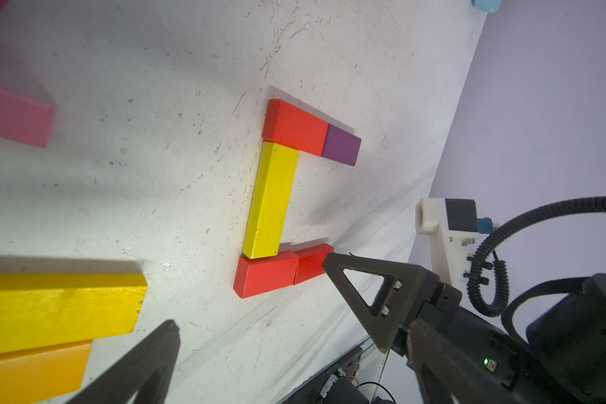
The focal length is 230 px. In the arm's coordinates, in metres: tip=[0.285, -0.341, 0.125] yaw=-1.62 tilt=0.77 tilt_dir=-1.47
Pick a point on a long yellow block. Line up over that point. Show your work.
Long yellow block: at (53, 376)
Where the gripper would land: (195, 238)
Error right in the image ≈ -0.083 m
Error up in the image ≈ -0.037 m
Image right, in the arm's axes = (cos(yaw), sin(yaw)) = (cos(-1.62), sin(-1.62)) = (-0.049, -0.999)
Image up, in the arm's axes = (-sin(yaw), cos(yaw)) = (0.999, -0.049)
Move = error right * image right + error up * image up = -0.083 * (-0.049, -0.999) + (-0.037) * (0.999, -0.049) = (-0.033, 0.085) m
Goal = tip + move = (0.285, -0.341) + (-0.033, 0.085) = (0.252, -0.256) m
Distance to move = sqrt((-0.033)^2 + 0.085^2) = 0.091 m
Lined up before moving (within 0.02 m)? 0.091 >= 0.02, so no
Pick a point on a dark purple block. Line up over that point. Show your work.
Dark purple block: at (341, 143)
Where the gripper would land: (195, 238)
Error right in the image ≈ 0.147 m
Error up in the image ≈ 0.051 m
Image right, in the arm's axes = (cos(yaw), sin(yaw)) = (cos(-1.62), sin(-1.62)) = (-0.049, -0.999)
Image up, in the arm's axes = (-sin(yaw), cos(yaw)) = (0.999, -0.049)
Move = error right * image right + error up * image up = 0.147 * (-0.049, -0.999) + 0.051 * (0.999, -0.049) = (0.044, -0.149) m
Goal = tip + move = (0.285, -0.341) + (0.044, -0.149) = (0.329, -0.490) m
Distance to move = sqrt(0.044^2 + (-0.149)^2) = 0.155 m
Lined up before moving (within 0.02 m)? 0.155 >= 0.02, so no
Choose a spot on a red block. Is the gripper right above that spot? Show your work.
Red block: at (264, 274)
Where the gripper would land: (195, 238)
Error right in the image ≈ 0.047 m
Error up in the image ≈ -0.047 m
Image right, in the arm's axes = (cos(yaw), sin(yaw)) = (cos(-1.62), sin(-1.62)) = (-0.049, -0.999)
Image up, in the arm's axes = (-sin(yaw), cos(yaw)) = (0.999, -0.049)
Move = error right * image right + error up * image up = 0.047 * (-0.049, -0.999) + (-0.047) * (0.999, -0.049) = (-0.049, -0.045) m
Goal = tip + move = (0.285, -0.341) + (-0.049, -0.045) = (0.236, -0.386) m
Distance to move = sqrt((-0.049)^2 + (-0.045)^2) = 0.067 m
Lined up (within 0.02 m)? 0.067 >= 0.02, so no
